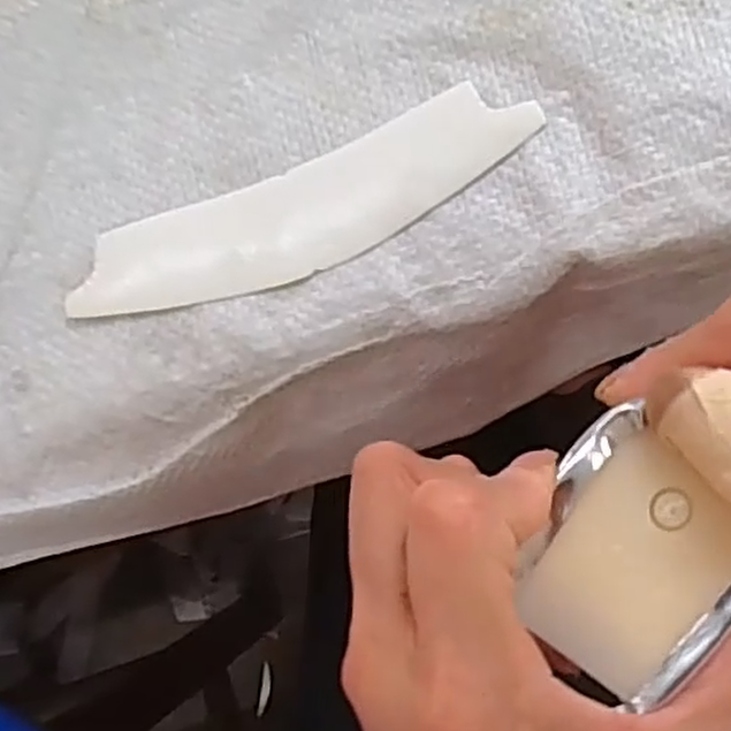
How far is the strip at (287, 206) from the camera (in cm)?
26.0
